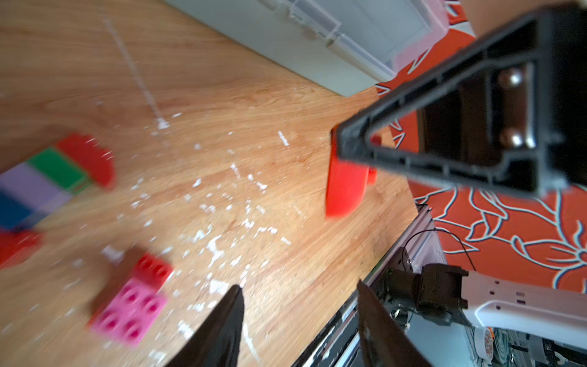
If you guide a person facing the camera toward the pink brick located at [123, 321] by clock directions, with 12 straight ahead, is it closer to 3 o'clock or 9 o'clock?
3 o'clock
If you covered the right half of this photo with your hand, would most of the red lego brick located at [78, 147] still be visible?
yes
